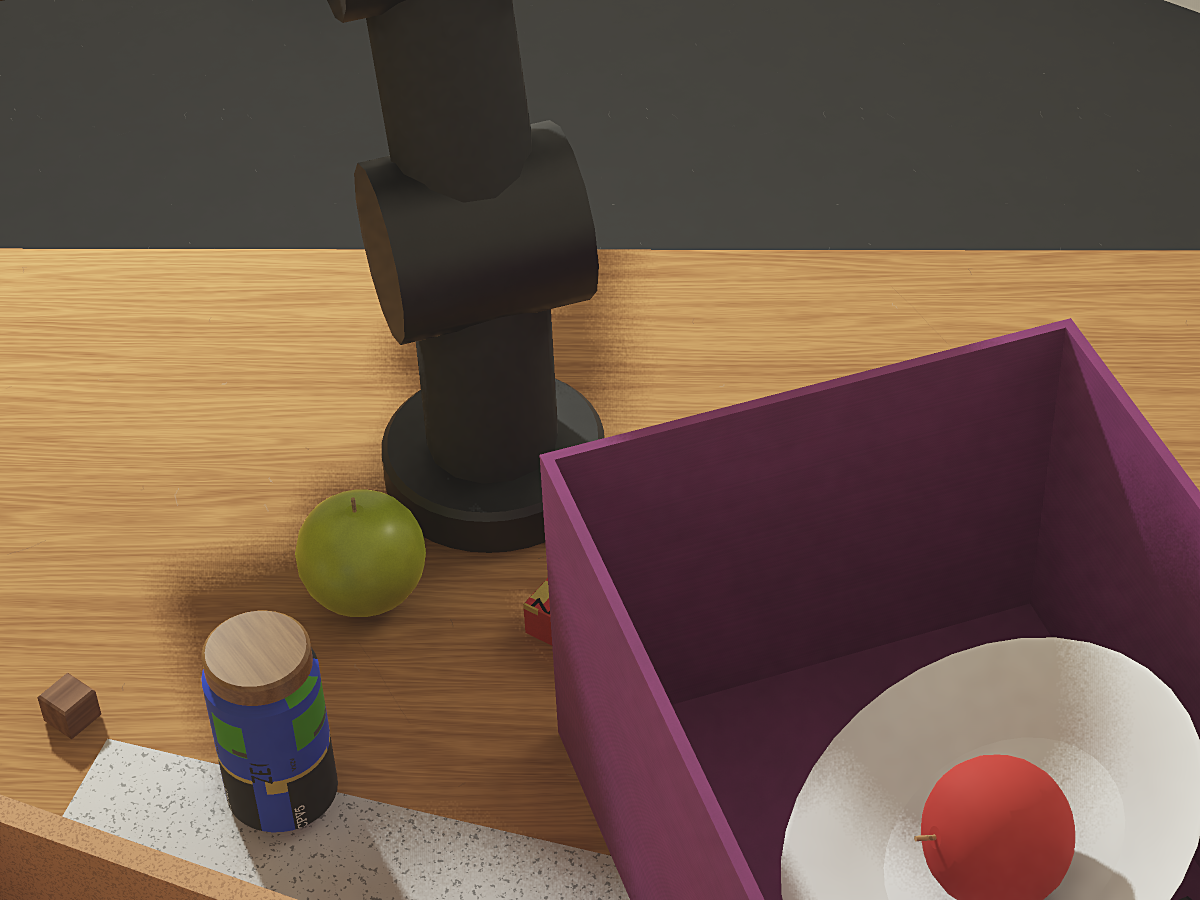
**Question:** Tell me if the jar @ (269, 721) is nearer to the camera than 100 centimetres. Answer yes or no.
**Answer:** no

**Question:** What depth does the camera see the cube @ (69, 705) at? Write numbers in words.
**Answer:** one hundred forty-two centimetres

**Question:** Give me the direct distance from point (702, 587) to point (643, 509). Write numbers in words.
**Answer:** eight centimetres

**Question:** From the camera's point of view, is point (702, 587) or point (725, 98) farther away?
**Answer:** point (725, 98)

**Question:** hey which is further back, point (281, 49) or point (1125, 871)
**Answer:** point (281, 49)

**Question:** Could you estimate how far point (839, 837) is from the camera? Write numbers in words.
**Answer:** one hundred twenty-two centimetres

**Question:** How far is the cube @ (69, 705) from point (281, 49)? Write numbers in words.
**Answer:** two hundred four centimetres

